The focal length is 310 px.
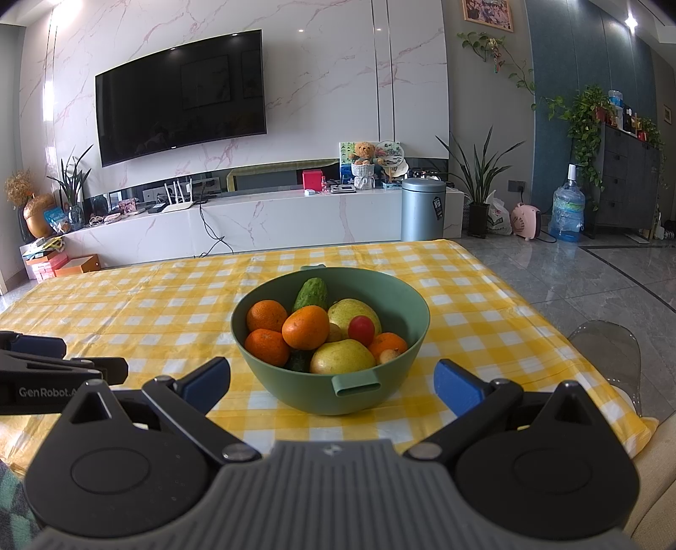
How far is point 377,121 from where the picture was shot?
1839mm

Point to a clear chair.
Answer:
(609, 351)

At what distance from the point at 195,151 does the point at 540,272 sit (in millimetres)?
2226

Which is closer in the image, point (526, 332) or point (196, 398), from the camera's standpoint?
point (196, 398)

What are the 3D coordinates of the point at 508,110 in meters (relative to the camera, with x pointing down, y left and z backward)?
(-1.284, -1.284, -1.815)

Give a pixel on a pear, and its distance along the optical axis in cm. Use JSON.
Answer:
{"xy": [342, 358], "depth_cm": 26.7}

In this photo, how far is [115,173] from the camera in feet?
5.88

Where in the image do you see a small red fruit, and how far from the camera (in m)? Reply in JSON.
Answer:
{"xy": [360, 330], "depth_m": 0.304}

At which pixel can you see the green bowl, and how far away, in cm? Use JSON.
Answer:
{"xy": [296, 381], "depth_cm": 23.5}

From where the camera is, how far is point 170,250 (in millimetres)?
1826

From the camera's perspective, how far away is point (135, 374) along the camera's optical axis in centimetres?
33.8

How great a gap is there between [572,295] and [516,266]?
393 mm

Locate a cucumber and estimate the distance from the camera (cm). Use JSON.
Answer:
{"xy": [311, 294], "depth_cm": 36.1}

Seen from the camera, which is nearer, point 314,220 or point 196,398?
point 196,398

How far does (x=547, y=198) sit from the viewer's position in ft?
6.94

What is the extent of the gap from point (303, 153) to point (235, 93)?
23.41 inches

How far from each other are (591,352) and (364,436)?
0.58 meters

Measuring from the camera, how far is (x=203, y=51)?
143.1 centimetres

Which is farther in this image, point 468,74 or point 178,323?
point 468,74

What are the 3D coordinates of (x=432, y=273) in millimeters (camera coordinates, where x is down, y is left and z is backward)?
(-21, -177, -554)

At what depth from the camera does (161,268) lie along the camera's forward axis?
0.65 metres

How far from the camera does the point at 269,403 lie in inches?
11.99
